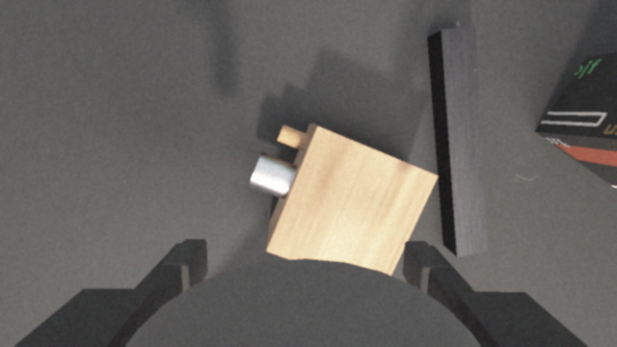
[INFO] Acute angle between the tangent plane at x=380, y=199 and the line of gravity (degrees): 90°
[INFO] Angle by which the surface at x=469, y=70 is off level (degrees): 0°
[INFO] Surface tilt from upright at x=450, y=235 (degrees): 1°
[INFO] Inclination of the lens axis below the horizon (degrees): 79°
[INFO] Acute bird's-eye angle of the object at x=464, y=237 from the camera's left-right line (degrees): 82°
